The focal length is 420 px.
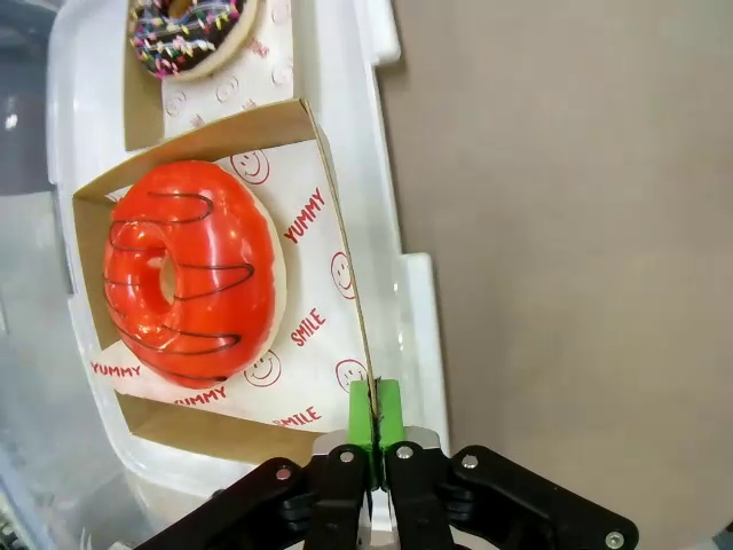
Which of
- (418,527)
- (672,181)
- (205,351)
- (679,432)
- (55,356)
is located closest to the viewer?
(418,527)

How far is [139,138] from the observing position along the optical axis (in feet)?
0.768

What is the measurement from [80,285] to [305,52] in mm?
262

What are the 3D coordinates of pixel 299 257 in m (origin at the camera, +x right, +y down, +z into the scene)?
(-0.025, -0.009, 0.154)

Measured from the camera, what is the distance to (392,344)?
233mm

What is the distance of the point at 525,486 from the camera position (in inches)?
3.36

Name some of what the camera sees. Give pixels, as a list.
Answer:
- paper box [207, 427]

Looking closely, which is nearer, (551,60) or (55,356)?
(551,60)

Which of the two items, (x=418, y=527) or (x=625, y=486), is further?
(x=625, y=486)

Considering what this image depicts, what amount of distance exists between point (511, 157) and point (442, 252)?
6.5cm

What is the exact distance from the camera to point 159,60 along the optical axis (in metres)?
0.210

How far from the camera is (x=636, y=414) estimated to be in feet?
0.691

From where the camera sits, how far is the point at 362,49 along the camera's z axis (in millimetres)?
190

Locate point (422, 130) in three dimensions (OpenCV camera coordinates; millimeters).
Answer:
(31, -82, 215)

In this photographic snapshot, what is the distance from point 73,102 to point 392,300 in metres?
0.318

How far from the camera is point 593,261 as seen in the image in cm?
20.3

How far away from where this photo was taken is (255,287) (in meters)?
0.140

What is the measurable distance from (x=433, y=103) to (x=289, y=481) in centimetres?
19.6
